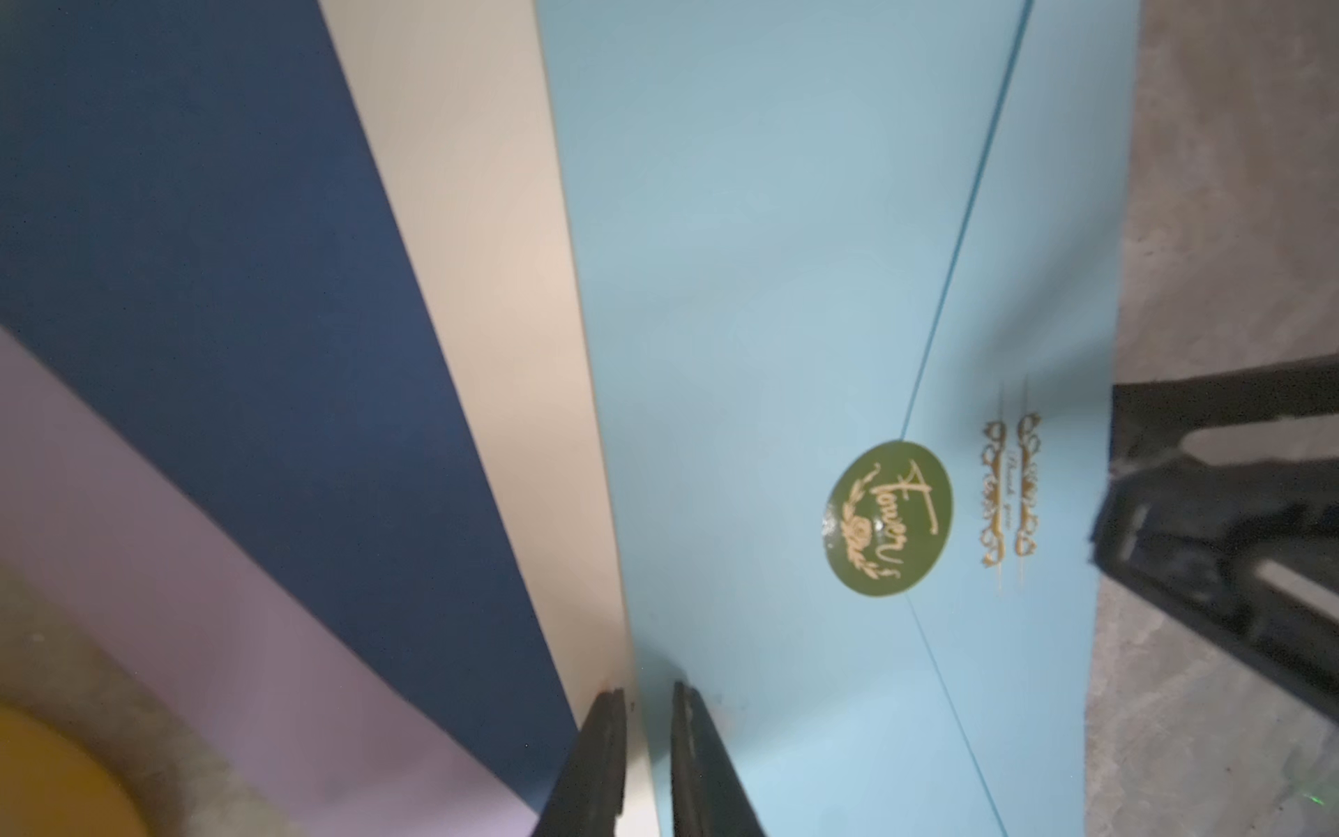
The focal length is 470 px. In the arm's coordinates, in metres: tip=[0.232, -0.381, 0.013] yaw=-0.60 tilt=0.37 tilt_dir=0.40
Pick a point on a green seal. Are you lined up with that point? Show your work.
Green seal: at (890, 503)
Spot straight below the gripper: (649, 690)
Gap right in the picture: about 0.053 m
Gap up in the picture: about 0.035 m
Picture right, in the arm's axes = (cos(yaw), sin(yaw)) = (cos(-0.60), sin(-0.60)) = (0.825, -0.565)
Picture up, in the arm's axes = (-sin(yaw), cos(yaw)) = (0.565, 0.825)
Move = gap right * picture right + gap up * picture up = 0.053 * (0.825, -0.565) + 0.035 * (0.565, 0.825) = (0.064, -0.001) m
Goal = tip + move = (0.232, -0.381) + (0.064, -0.001) = (0.296, -0.382) m
Distance to move = sqrt(0.064^2 + (-0.001)^2) = 0.064 m
Lined up (within 0.02 m)? 0.064 >= 0.02, so no
